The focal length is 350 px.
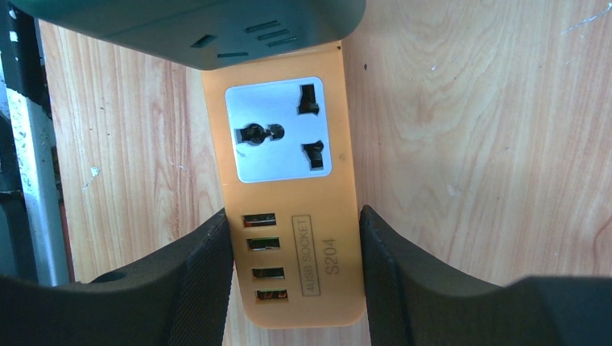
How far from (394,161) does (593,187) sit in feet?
0.266

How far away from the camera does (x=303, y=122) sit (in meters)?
0.116

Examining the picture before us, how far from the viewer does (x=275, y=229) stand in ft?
0.417

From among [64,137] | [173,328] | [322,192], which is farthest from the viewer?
[64,137]

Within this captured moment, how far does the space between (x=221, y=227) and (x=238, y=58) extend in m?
0.055

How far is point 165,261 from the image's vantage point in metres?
0.088

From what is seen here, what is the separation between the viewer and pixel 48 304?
45 mm

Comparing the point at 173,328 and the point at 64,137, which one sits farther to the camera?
the point at 64,137

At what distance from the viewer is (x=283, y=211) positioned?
0.125m

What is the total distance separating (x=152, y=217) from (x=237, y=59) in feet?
0.341

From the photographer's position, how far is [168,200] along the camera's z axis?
0.167 meters

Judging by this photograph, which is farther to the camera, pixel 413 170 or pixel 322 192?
pixel 413 170

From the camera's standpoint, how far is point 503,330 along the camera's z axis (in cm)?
4.1

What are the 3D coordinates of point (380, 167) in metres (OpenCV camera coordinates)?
(0.032, -0.002, 0.149)

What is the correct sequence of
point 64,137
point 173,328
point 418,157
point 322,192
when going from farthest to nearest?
1. point 64,137
2. point 418,157
3. point 322,192
4. point 173,328

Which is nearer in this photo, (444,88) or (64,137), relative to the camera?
(444,88)

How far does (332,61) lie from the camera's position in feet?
0.362

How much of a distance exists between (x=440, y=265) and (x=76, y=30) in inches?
3.62

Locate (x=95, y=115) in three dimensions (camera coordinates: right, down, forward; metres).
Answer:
(-0.098, -0.027, 0.162)

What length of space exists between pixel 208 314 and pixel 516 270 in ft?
0.432

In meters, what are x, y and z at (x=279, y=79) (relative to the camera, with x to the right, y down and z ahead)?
(-0.009, -0.031, 0.113)

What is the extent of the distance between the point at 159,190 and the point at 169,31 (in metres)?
0.112

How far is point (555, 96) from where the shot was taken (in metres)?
0.132
